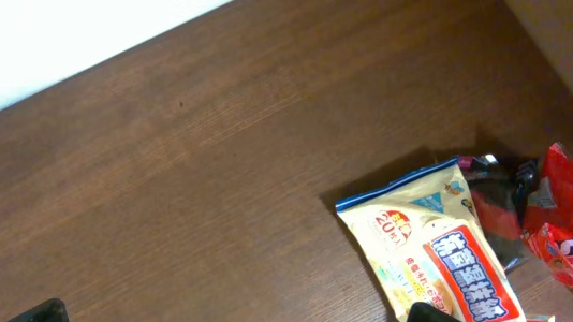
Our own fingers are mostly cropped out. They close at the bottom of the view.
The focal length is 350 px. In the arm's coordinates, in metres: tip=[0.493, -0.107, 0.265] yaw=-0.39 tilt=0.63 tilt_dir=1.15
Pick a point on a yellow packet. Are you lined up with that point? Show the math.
Yellow packet: at (438, 268)
Where the gripper would land if lowered vertically: (230, 277)
Offset right in the image ≈ 0.198 m
Offset up in the image ≈ 0.011 m
Image right, in the arm's axes = (cos(yaw), sin(yaw)) = (cos(-0.39), sin(-0.39)) = (0.925, -0.380)
Image up, in the arm's axes = (-sin(yaw), cos(yaw)) = (0.380, 0.925)
Move = offset right × image right + offset up × image up = 0.198 × (0.925, -0.380) + 0.011 × (0.380, 0.925) = (0.187, -0.065) m
New position = tip + move = (0.493, -0.107) + (0.187, -0.065) = (0.680, -0.172) m
Length of the move = √(0.187² + (-0.065)²) = 0.198 m
Lined up (within 0.02 m)? 0.198 ≥ 0.02, so no
